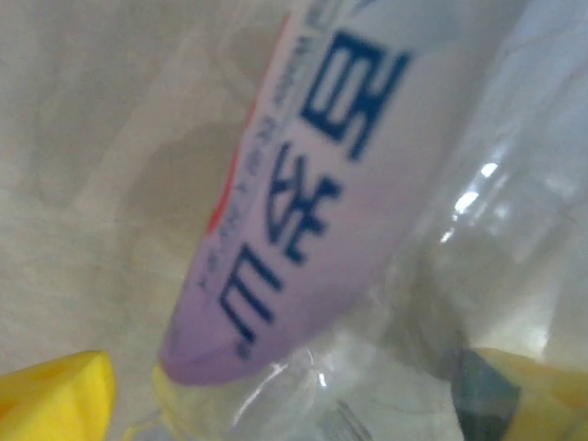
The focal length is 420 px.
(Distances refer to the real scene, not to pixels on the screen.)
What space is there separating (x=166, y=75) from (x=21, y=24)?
28 mm

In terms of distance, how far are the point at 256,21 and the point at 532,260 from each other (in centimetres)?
6.8

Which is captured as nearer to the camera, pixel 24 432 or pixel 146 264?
pixel 24 432

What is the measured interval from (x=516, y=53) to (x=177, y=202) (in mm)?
66

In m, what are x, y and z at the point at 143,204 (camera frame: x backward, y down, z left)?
(-0.085, -0.003, 0.032)

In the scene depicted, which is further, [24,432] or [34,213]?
[34,213]

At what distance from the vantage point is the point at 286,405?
101 millimetres

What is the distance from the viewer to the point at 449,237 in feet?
0.27

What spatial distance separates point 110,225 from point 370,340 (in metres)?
0.06

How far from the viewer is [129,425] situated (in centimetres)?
11.6

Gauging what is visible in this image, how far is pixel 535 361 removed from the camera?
0.09 meters

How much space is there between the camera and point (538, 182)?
0.248 ft

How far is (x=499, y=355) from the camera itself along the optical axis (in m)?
0.09

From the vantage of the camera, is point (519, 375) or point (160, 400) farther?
point (160, 400)

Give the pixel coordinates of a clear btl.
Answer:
(366, 169)

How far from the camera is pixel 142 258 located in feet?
0.30

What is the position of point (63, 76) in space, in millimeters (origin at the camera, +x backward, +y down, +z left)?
(-76, -27, 43)

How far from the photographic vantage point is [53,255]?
0.307 feet
